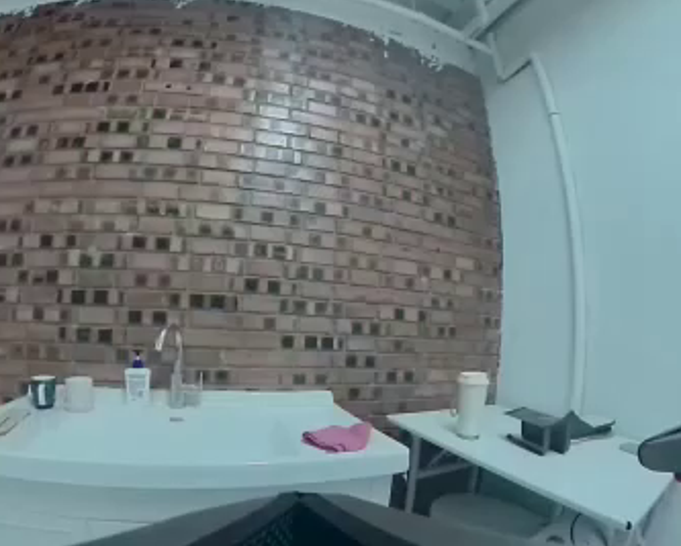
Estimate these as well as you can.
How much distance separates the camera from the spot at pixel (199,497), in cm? 42 cm.
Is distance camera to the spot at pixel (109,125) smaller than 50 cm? No.
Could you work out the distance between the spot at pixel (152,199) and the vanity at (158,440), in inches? 30 in.
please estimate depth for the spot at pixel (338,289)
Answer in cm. 111 cm.
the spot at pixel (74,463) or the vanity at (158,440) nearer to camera The spot at pixel (74,463).
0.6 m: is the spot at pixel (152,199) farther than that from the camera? Yes.
